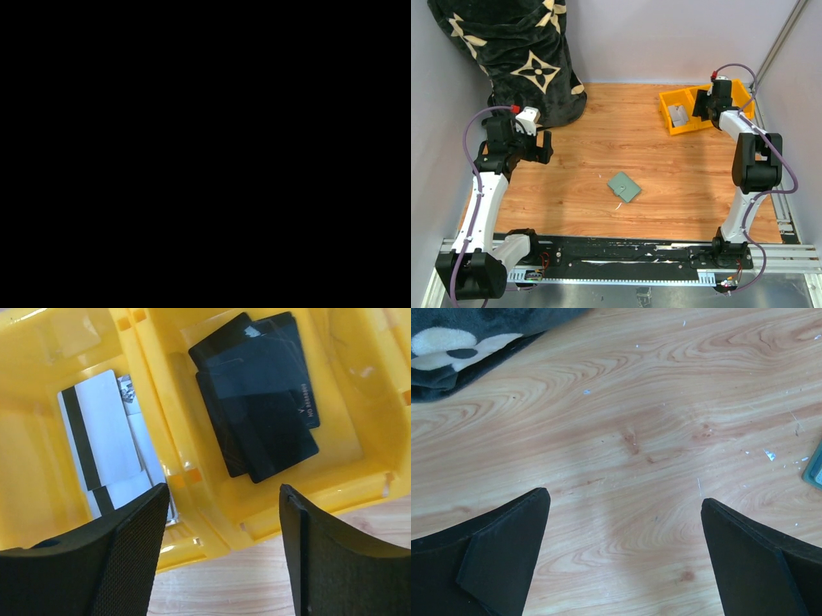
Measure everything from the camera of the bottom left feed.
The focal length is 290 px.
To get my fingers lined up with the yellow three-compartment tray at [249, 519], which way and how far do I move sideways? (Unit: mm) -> right: 15 millimeters
